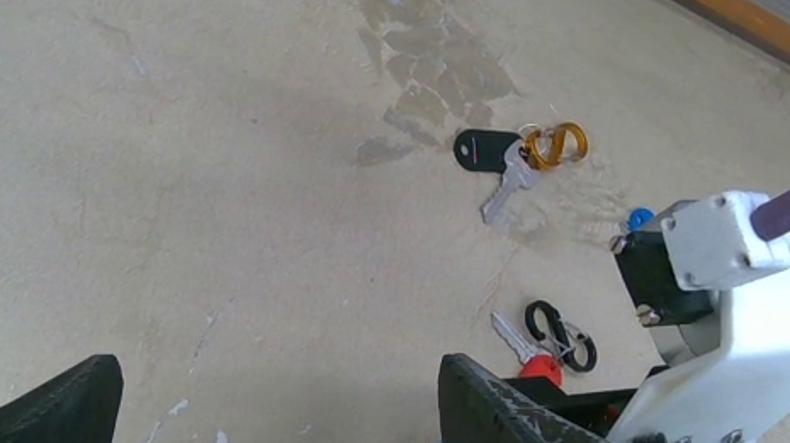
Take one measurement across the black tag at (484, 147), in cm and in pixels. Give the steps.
Actual size: about 2.4 cm
Opposite edges: (483, 173), (486, 129)
Size in the image = sqrt((486 - 483)^2 + (173 - 129)^2) = 44 px
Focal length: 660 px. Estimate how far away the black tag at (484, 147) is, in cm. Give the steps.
Distance = focal length * actual size / size in the image = 660 * 2.4 / 44 = 36.0 cm
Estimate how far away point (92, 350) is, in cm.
24.8
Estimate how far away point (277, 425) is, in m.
0.28
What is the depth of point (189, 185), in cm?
27.5
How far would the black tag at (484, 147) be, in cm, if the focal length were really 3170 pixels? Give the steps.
Distance = focal length * actual size / size in the image = 3170 * 2.4 / 44 = 172.9 cm
